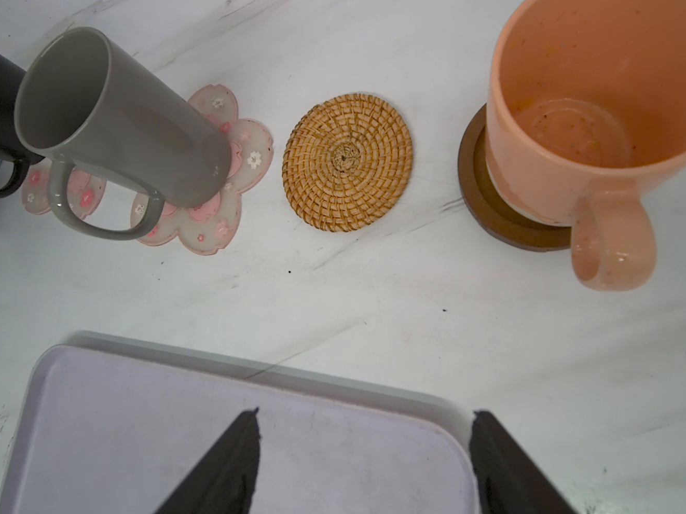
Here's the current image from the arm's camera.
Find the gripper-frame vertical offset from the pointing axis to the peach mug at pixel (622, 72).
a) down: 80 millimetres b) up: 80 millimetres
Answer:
b
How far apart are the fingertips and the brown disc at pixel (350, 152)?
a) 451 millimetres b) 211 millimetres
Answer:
b
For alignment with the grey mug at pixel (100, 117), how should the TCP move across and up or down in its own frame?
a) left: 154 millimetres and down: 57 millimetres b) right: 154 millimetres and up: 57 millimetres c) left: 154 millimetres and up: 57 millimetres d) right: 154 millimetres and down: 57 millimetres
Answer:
c
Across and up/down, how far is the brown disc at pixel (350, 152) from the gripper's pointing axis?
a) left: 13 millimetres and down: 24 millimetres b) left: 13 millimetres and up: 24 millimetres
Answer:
b
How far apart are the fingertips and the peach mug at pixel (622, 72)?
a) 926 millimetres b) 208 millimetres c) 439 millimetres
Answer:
b
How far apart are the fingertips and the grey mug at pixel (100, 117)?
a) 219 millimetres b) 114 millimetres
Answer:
a
